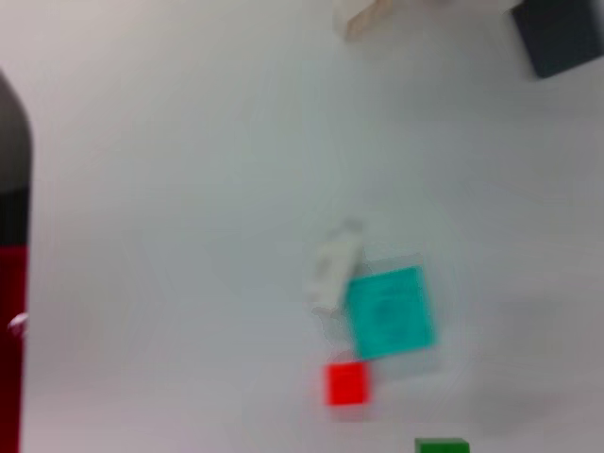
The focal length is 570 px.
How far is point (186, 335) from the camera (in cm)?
23.5
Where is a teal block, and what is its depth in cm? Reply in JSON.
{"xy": [388, 311], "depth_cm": 23.2}
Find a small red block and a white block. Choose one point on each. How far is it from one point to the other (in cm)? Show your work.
Small red block: pixel (346, 385), depth ≈ 22.8 cm
White block: pixel (333, 268), depth ≈ 23.3 cm
Gap across the image ≈ 4.6 cm
Depth gap = 23.3 − 22.8 = 0.5 cm
Straight-line distance = √(gap across the image² + depth gap²) = √(4.6² + 0.5²) = 4.6 cm
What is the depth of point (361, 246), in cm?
24.6
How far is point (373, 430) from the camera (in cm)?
23.1
